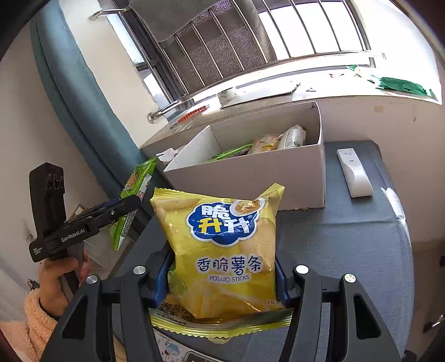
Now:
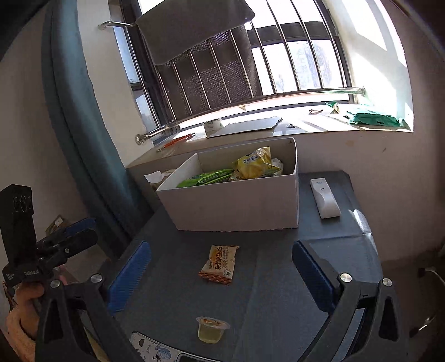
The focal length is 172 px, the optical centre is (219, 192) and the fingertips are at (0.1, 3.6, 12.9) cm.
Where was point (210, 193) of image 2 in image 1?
[223, 169]
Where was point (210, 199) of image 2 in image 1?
[224, 177]
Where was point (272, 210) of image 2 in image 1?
[295, 187]
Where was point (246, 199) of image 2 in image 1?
[265, 175]
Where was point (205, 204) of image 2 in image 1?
[217, 181]
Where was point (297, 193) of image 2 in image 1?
[323, 166]
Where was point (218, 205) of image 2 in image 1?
[234, 182]
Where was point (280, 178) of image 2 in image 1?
[303, 149]
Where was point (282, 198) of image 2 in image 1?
[306, 172]
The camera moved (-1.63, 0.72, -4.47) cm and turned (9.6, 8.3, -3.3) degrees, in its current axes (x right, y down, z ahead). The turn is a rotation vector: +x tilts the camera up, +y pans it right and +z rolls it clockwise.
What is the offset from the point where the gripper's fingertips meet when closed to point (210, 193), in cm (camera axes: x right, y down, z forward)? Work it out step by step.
In image 1: (223, 169)
Lens distortion: too large to triangulate
Estimated depth: about 31.9 cm
Right of the camera = (x - centre x) * depth / focal length = (210 - 219) * 31.9 / 172 = -1.7 cm
Down from the camera = (y - centre y) * depth / focal length = (193 - 192) * 31.9 / 172 = 0.2 cm
From the fingertips = (right, down, depth) - fingertips = (-1.7, 0.2, 31.9) - (0.1, 3.6, 12.9) = (-1.8, -3.4, 19.0) cm
If I closed now, would that point be between the fingertips? no
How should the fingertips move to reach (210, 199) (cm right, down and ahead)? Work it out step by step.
In image 1: (224, 177)
Lens distortion: small
With the camera's turn undone = (224, 177) rotated by (-9.6, -8.3, 3.3) degrees = (199, 206)
Disparity in x = 199 - 210 = -11 px
Pixels from centre = 199 - 219 = -20 px
Depth = (focal length * move right - pixels from centre * move ahead) / disparity = (172 * (-1.63) - (-20) * (-4.47)) / (-11) = (-280.36 - 89.4) / (-11) = -369.76 / (-11) = 33.6 cm
Right of the camera = (x - centre x) * depth / focal length = (210 - 219) * 33.6 / 172 = -1.8 cm
Down from the camera = (y - centre y) * depth / focal length = (199 - 192) * 33.6 / 172 = 1.4 cm
From the fingertips = (right, down, depth) - fingertips = (-1.8, 1.4, 33.6) - (0.1, 3.6, 12.9) = (-1.9, -2.2, 20.7) cm
If I closed now, would that point be between the fingertips? no
